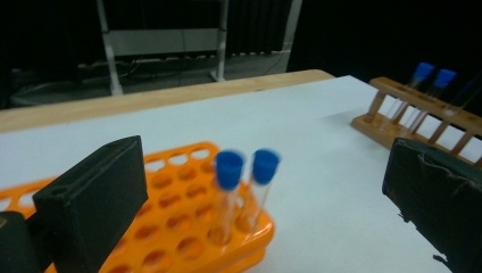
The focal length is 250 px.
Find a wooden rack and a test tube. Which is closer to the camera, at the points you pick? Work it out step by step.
Wooden rack: pixel (464, 121), depth ≈ 29.3 cm
Test tube: pixel (266, 158), depth ≈ 14.8 cm
Comparison: 14.8 < 29.3
Closer: test tube
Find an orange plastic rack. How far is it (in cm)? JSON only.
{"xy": [165, 245], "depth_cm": 16.7}
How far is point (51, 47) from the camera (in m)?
1.335
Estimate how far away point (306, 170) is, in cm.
31.7
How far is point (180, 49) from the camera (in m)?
1.693
